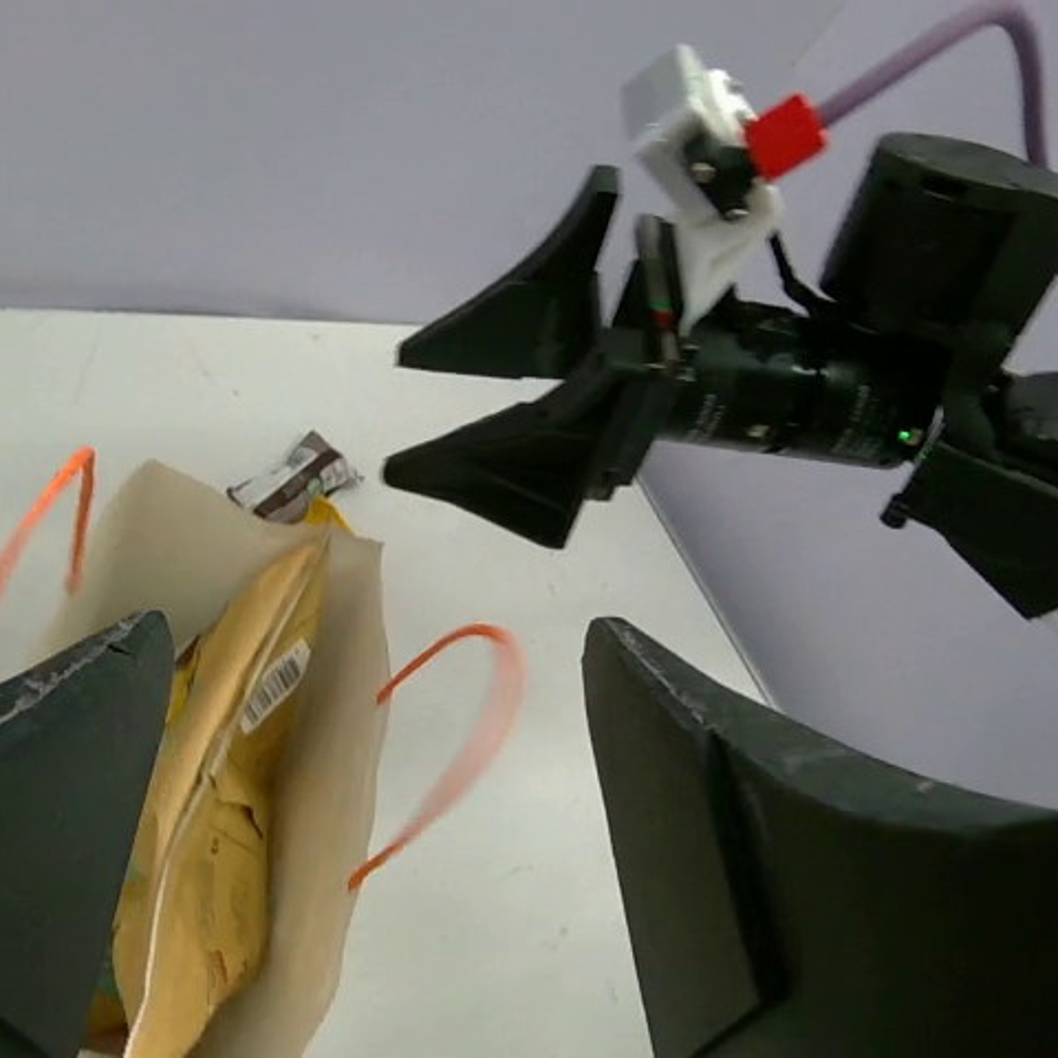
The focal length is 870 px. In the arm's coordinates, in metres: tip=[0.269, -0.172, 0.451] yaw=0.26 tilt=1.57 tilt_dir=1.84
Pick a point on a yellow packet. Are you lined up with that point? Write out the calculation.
Yellow packet: at (192, 909)
Spot straight below the gripper: (37, 1038)
Error right in the image ≈ 0.021 m
Error up in the image ≈ 0.009 m
Image right, in the arm's axes = (cos(yaw), sin(yaw)) = (cos(0.26), sin(0.26)) = (0.966, 0.257)
Image up, in the arm's axes = (-sin(yaw), cos(yaw)) = (-0.257, 0.966)
Move = error right × image right + error up × image up = 0.021 × (0.966, 0.257) + 0.009 × (-0.257, 0.966) = (0.018, 0.014) m
New position = tip + move = (0.269, -0.172) + (0.018, 0.014) = (0.287, -0.158) m
Distance to move = √(0.018² + 0.014²) = 0.023 m
Lined up (within 0.02 m)? 0.023 ≥ 0.02, so no
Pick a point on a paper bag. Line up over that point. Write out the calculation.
Paper bag: at (173, 549)
Spot straight below the gripper: (37, 1038)
Error right in the image ≈ -0.013 m (measured parallel to the ground, though from here the point appears right of the landing spot)
Error up in the image ≈ 0.162 m
Image right, in the arm's axes = (cos(yaw), sin(yaw)) = (cos(0.26), sin(0.26)) = (0.966, 0.257)
Image up, in the arm's axes = (-sin(yaw), cos(yaw)) = (-0.257, 0.966)
Move = error right × image right + error up × image up = -0.013 × (0.966, 0.257) + 0.162 × (-0.257, 0.966) = (-0.054, 0.153) m
New position = tip + move = (0.269, -0.172) + (-0.054, 0.153) = (0.215, -0.019) m
Distance to move = √((-0.054)² + 0.153²) = 0.162 m
Lined up to begin with (within 0.02 m)? 0.162 ≥ 0.02, so no
